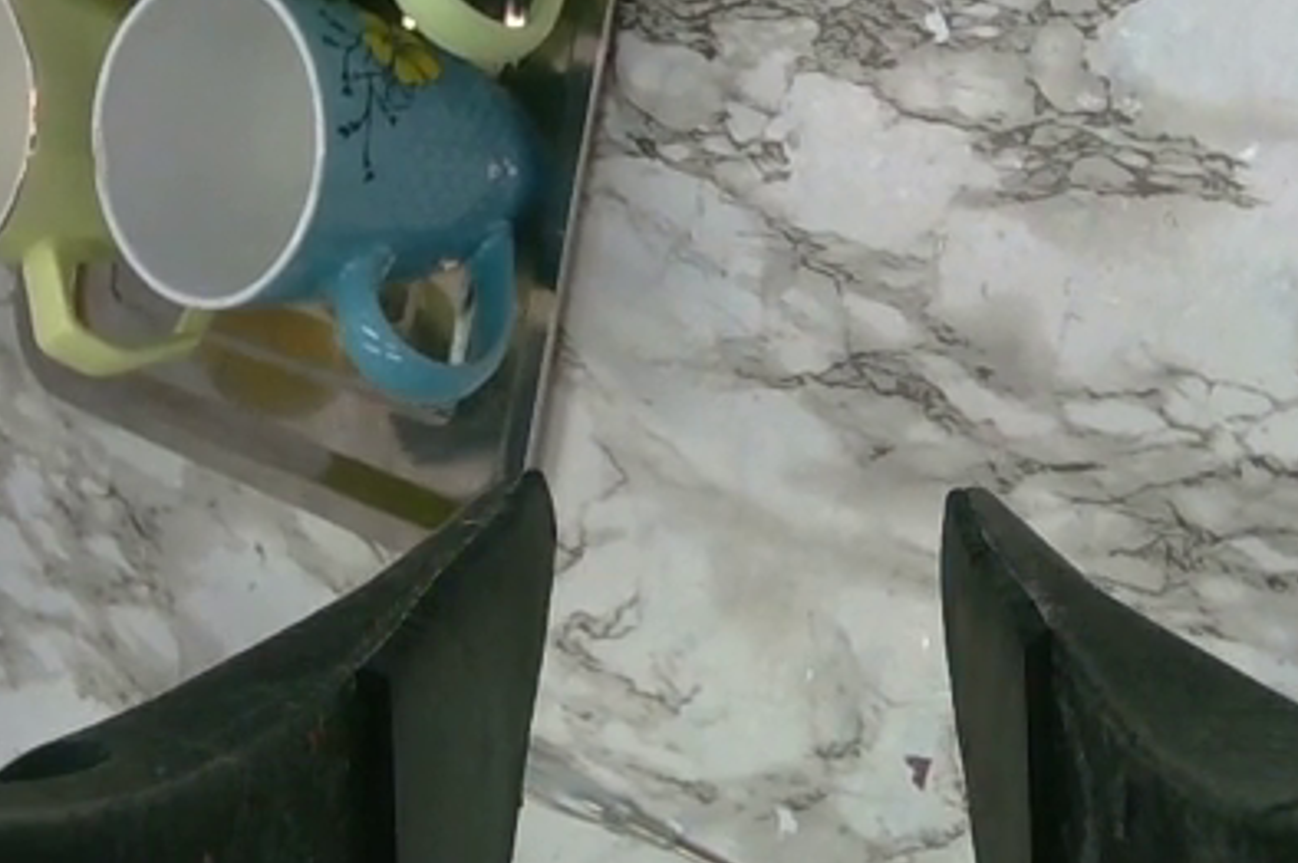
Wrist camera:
If a pointer landed on the blue mug when it was meant for the yellow handle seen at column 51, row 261, which direction would correct it, left or right?

left

A bar sliding in from the right side of the image would reach which one last, the blue mug or the yellow handle?

the yellow handle

Moving the metal tray seen at column 265, row 403 the greatest distance sideways to touch a side border, which border, left or right, would it touch?

right

